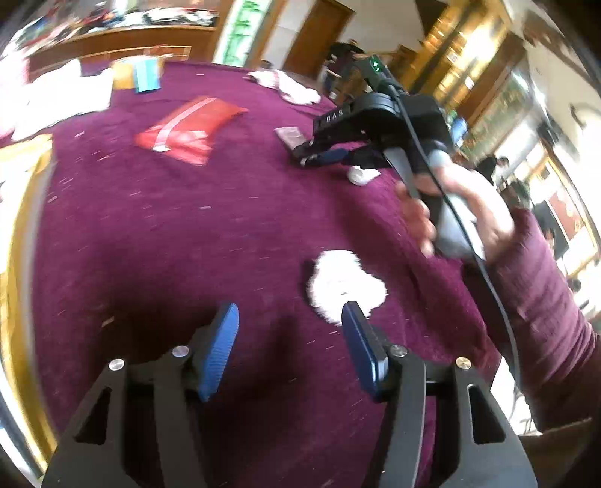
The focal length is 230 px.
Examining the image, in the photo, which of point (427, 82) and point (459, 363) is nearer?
point (459, 363)

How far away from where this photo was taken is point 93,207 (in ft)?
0.47

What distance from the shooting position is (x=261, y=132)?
30.9 cm

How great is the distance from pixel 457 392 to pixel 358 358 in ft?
0.15

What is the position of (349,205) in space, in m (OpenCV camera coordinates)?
(0.074, -0.050, 0.277)

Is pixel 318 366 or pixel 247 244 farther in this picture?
pixel 247 244

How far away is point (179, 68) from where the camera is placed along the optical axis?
0.39 m

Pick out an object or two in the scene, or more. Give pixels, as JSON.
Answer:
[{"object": "brown wooden door", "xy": [318, 34]}]

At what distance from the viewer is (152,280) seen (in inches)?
5.45

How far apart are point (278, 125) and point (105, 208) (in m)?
0.29

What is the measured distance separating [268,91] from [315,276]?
470 mm

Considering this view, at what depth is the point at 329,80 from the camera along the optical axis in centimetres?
254.9

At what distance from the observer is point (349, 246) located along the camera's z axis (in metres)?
0.23

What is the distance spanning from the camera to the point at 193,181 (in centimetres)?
20.4

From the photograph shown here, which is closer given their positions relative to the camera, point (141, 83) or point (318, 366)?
point (318, 366)

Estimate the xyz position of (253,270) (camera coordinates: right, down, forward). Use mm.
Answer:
(-28, 18, 176)

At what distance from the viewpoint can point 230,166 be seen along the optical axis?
236mm

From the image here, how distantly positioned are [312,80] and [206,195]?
4.82 metres
